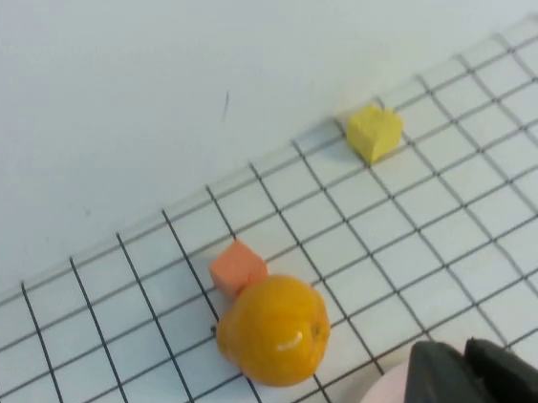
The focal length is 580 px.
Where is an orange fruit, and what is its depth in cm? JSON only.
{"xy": [273, 333], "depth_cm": 40.2}
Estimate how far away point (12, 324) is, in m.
0.52
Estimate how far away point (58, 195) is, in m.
0.47
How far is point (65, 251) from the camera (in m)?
0.53
